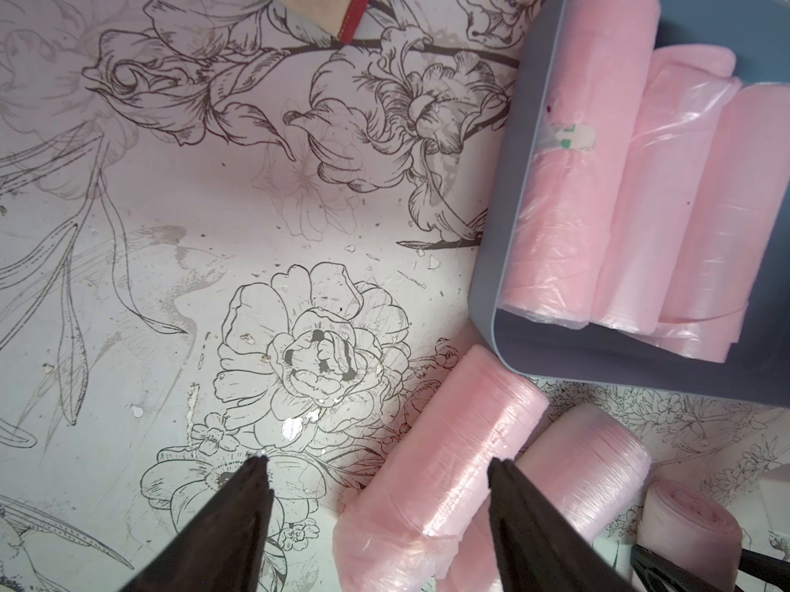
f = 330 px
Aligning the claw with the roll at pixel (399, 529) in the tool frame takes 0.008 m right and 0.084 m down.
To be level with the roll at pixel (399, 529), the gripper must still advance 0.034 m.
